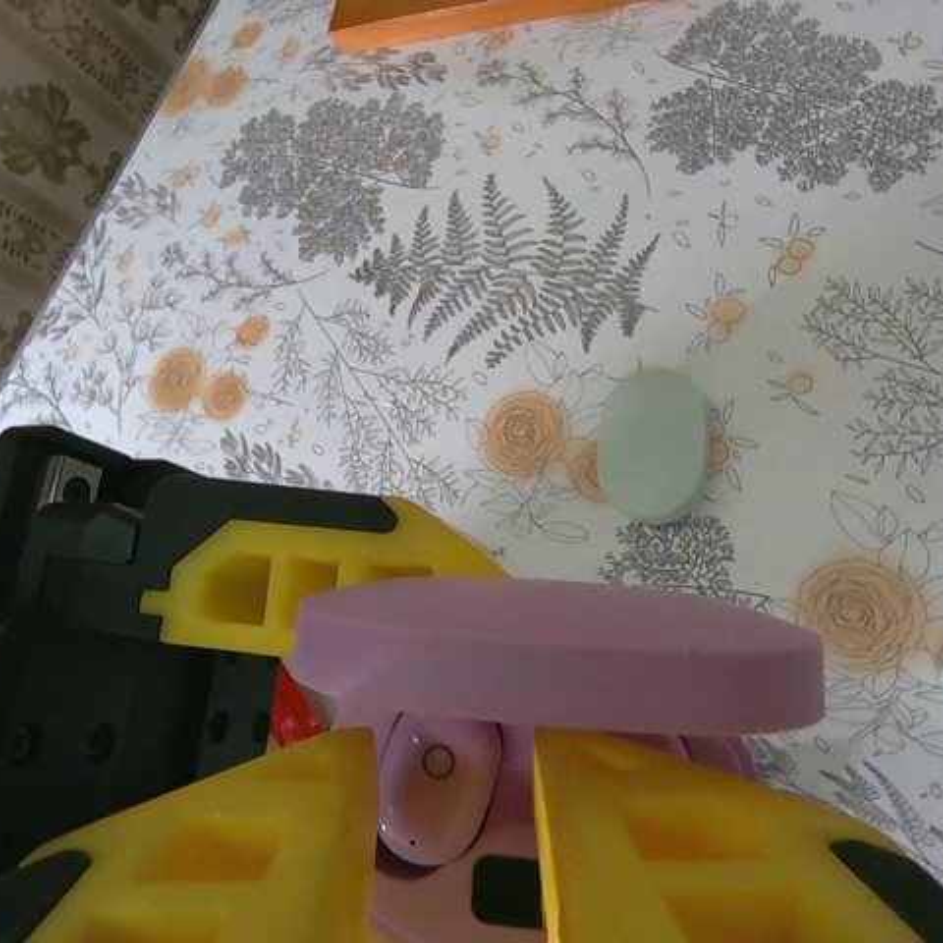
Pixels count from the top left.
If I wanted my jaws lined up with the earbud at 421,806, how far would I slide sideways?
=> 4 mm to the left
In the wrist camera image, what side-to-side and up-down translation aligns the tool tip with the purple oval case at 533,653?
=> 7 mm to the right, 27 mm up
